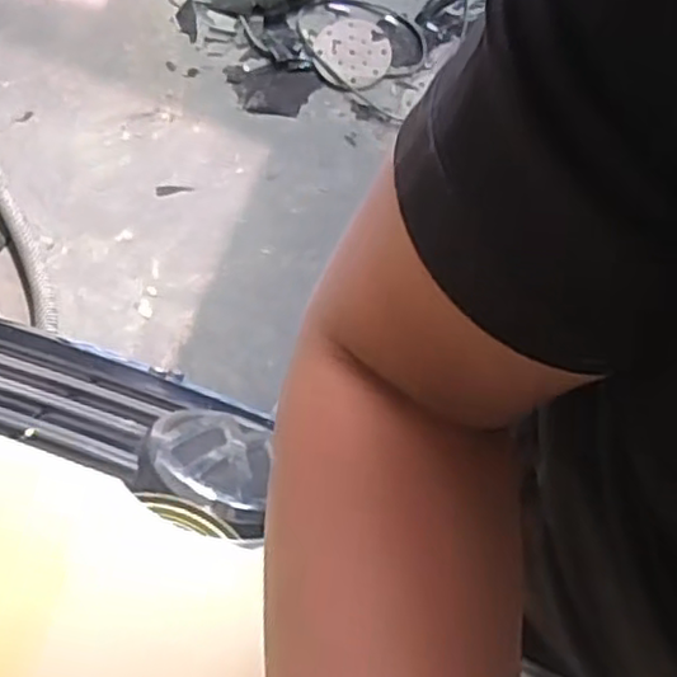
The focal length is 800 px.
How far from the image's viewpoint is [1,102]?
4.492 feet

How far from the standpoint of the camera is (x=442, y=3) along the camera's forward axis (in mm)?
1421

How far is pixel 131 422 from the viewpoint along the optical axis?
28.49 inches

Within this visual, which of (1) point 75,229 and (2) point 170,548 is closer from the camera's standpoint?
(2) point 170,548

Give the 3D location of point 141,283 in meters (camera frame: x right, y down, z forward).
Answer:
(-0.331, -0.094, 1.342)

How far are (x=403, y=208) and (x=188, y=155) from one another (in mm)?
1182

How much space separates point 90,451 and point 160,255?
2.372 ft

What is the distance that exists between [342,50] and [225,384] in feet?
2.067

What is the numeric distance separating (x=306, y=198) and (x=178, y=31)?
405mm

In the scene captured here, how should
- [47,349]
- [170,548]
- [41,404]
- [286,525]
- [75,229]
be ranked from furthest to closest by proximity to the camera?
[75,229]
[47,349]
[41,404]
[170,548]
[286,525]

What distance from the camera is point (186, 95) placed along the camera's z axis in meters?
1.373

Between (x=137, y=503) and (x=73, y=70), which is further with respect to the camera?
(x=73, y=70)

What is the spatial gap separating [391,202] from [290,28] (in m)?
1.269

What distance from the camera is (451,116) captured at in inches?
9.03

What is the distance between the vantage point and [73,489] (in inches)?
19.39

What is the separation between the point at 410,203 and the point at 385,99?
1220 mm

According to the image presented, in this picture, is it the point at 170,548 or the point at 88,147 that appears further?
the point at 88,147

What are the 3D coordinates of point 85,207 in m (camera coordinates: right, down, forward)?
(-0.433, -0.222, 1.335)

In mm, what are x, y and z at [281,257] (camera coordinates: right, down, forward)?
(-98, -141, 1361)

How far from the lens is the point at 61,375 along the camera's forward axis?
758mm

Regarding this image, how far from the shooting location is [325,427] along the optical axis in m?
0.273

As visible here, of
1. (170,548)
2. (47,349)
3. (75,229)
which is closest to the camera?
(170,548)

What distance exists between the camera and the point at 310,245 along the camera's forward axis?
136.3 cm
